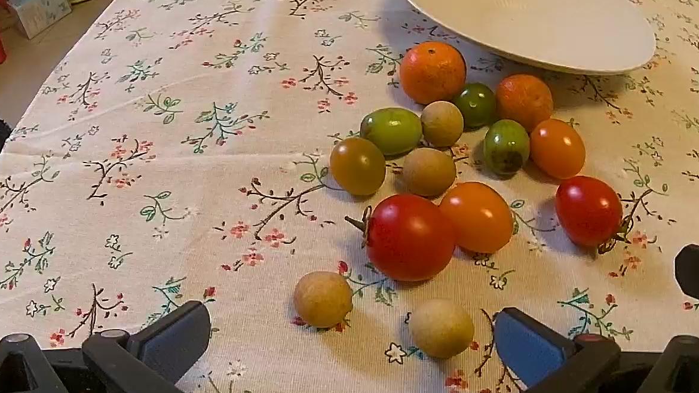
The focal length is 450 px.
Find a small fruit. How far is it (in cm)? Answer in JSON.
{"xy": [321, 294], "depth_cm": 18.5}
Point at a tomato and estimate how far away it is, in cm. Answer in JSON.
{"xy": [586, 203], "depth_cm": 19.8}
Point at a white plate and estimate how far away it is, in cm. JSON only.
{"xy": [536, 9], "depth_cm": 34.5}
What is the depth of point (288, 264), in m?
0.218
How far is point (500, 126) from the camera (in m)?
0.239
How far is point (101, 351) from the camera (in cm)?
8.2
